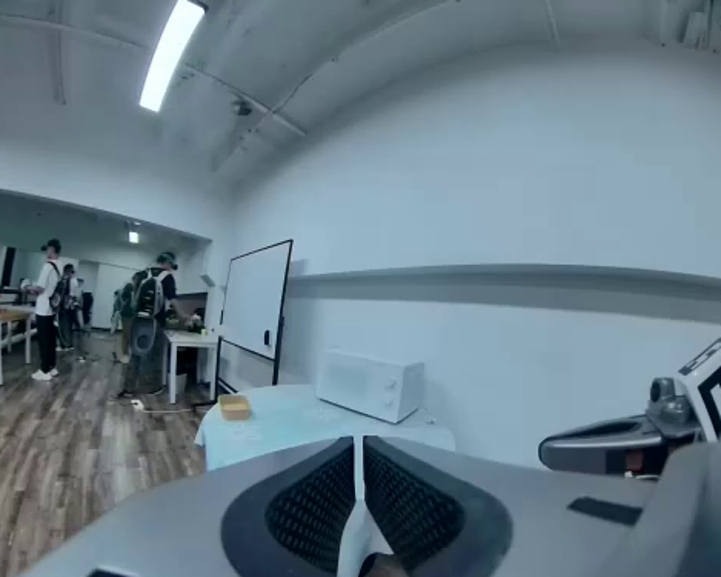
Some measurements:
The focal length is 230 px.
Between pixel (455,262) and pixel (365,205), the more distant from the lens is pixel (365,205).
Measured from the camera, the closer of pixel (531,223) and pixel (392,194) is pixel (531,223).
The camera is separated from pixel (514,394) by 86.4 cm.
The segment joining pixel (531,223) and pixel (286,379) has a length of 201.5 cm.
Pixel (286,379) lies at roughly 187.0 cm from the camera.
